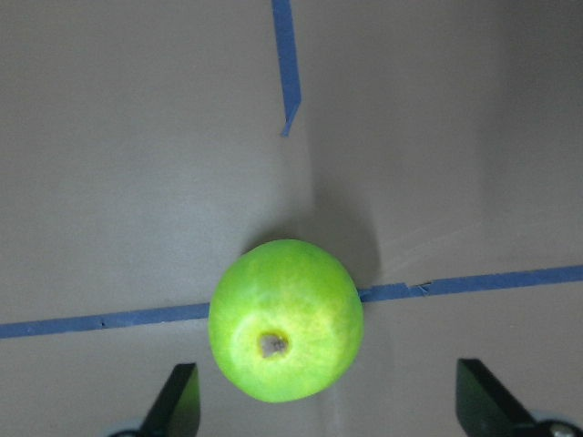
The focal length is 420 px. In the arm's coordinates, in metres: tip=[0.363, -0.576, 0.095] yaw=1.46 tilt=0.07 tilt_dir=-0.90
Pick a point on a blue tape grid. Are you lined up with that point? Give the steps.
Blue tape grid: at (559, 275)
Where the gripper would land: (323, 334)
Gap right in the image ≈ 0.138 m
Gap up in the image ≈ 0.006 m
Image right, in the arm's axes = (cos(yaw), sin(yaw)) = (cos(1.46), sin(1.46)) = (0.111, 0.994)
Image up, in the arm's axes = (-sin(yaw), cos(yaw)) = (-0.994, 0.111)
Move = gap right · image right + gap up · image up = 0.138 · (0.111, 0.994) + 0.006 · (-0.994, 0.111) = (0.009, 0.138) m
Target = tip + move = (0.363, -0.576) + (0.009, 0.138) = (0.372, -0.438) m
Distance to move = √(0.009² + 0.138²) = 0.138 m
Lined up (within 0.02 m)? 0.138 ≥ 0.02, so no
